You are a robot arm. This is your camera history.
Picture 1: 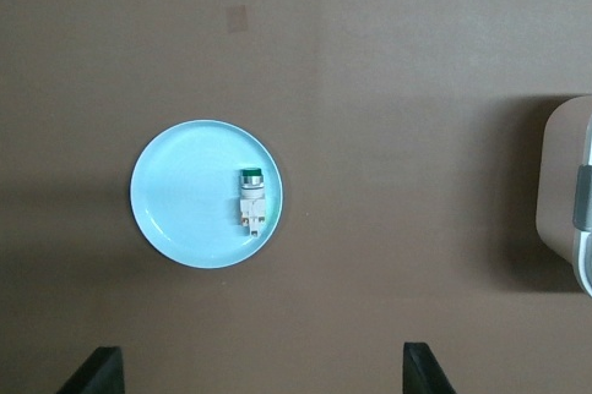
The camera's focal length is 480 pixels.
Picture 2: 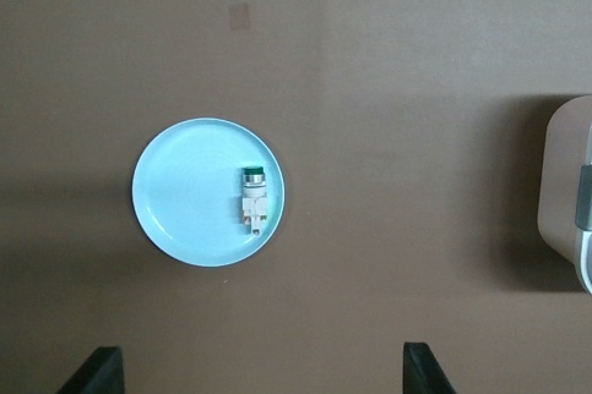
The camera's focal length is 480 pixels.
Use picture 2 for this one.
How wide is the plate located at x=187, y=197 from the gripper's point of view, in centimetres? 18.7 cm
